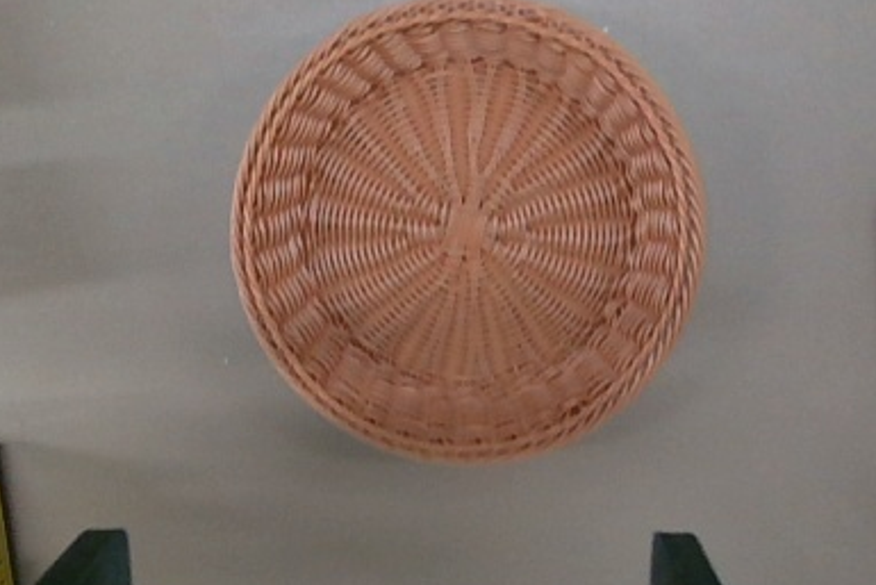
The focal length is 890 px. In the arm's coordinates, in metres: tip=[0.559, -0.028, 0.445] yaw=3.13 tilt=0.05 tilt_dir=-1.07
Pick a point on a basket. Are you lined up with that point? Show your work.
Basket: pixel (467, 221)
Where the gripper would land: (458, 263)
Offset right in the picture ≈ 0.006 m
Offset up in the picture ≈ 0.028 m
Picture right, in the arm's axes = (cos(yaw), sin(yaw)) = (cos(3.13), sin(3.13)) = (-1.000, 0.012)
Picture up, in the arm's axes = (-sin(yaw), cos(yaw)) = (-0.012, -1.000)
Move = offset right × picture right + offset up × picture up = 0.006 × (-1.000, 0.012) + 0.028 × (-0.012, -1.000) = (-0.006, -0.028) m
New position = tip + move = (0.559, -0.028) + (-0.006, -0.028) = (0.553, -0.056) m
Length of the move = √((-0.006)² + (-0.028)²) = 0.029 m
Lined up (within 0.02 m)? 0.029 ≥ 0.02, so no
